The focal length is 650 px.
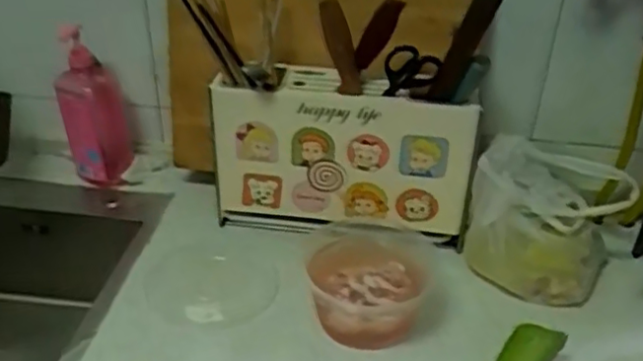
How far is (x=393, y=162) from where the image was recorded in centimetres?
87.2

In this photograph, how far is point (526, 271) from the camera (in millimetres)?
866

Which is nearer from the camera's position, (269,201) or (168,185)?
(269,201)

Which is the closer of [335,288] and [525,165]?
[335,288]

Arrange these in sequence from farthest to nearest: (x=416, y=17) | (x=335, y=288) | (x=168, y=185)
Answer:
(x=168, y=185)
(x=416, y=17)
(x=335, y=288)

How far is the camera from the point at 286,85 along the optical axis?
853mm

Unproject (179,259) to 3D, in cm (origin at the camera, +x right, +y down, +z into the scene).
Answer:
(-20.2, 11.3, 92.9)

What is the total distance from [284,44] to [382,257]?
1.128ft

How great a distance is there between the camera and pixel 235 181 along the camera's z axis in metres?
0.923

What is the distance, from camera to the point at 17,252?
3.484 ft

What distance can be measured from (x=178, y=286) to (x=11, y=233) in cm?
34.2

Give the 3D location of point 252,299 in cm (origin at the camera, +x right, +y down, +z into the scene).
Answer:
(-9.1, 15.9, 86.9)

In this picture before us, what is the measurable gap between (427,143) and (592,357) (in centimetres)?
32.3

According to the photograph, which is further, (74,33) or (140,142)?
(140,142)

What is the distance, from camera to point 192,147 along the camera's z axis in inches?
39.40

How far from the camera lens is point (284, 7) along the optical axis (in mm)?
912

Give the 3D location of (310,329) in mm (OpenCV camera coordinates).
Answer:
(-14, 185, 805)

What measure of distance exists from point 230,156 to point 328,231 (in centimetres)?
17.2

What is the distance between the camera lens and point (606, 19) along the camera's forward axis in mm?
905

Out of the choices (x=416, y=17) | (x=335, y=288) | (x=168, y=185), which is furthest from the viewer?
(x=168, y=185)

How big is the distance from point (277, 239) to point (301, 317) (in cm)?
16.7

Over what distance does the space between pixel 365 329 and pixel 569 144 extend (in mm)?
468

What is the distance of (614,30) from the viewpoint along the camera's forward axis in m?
0.904
